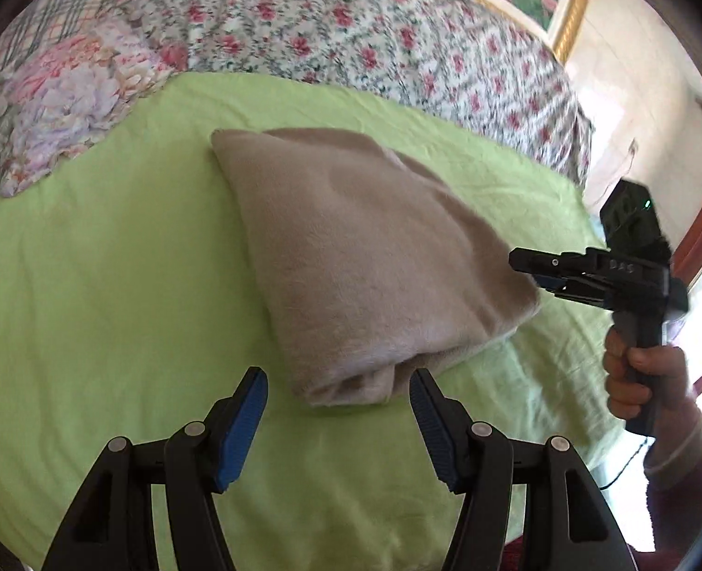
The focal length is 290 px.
Prompt: I need to know if point (187, 416) is closer than 7.4 centimetres to the camera. True or false?
Response: false

Prompt: I need to know if point (152, 152) is closer than 18 centimetres to the camera. True or false?
Response: false

Prompt: I need to know if point (427, 117) is closer than 20 centimetres to the camera. True or false?
Response: false

Prompt: I need to know if point (187, 82) is closer than 90 centimetres to the camera. True or false?
Response: true

Prompt: I need to know if point (371, 98) is closer than 120 centimetres to the camera. True or false?
Response: true

Prompt: I need to know if point (233, 65) is closer than 30 centimetres to the camera. True or false?
Response: false

Prompt: In this image, is point (151, 400) over 9 centimetres away from the camera? True or false?
Response: true

